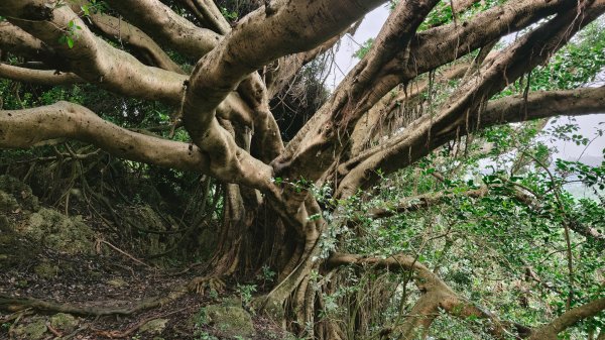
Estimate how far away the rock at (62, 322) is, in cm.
323.8
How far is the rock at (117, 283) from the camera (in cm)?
462.1
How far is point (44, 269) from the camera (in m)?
4.215
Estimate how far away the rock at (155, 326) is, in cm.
336.7
